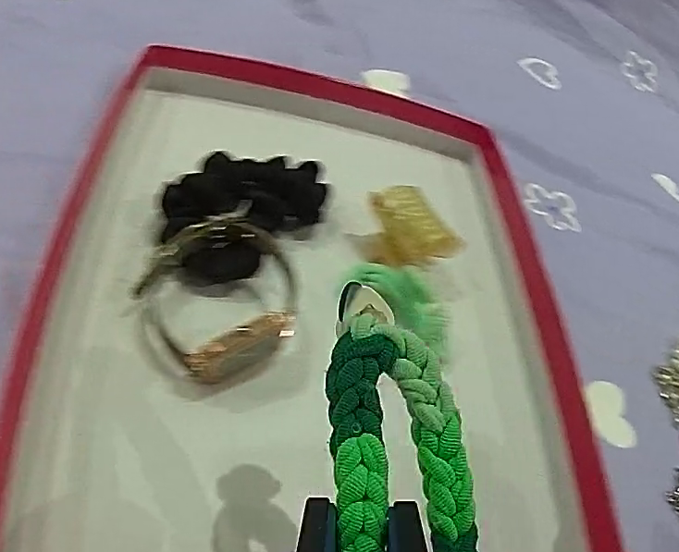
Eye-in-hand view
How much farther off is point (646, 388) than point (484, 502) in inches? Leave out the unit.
2.9
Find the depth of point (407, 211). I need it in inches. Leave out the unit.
10.2
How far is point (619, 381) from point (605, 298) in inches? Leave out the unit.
2.5
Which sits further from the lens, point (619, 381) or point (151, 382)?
point (619, 381)
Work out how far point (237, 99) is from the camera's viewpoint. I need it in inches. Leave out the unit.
12.5
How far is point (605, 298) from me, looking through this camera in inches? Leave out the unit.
12.4
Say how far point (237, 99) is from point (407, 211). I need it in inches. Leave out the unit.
5.1
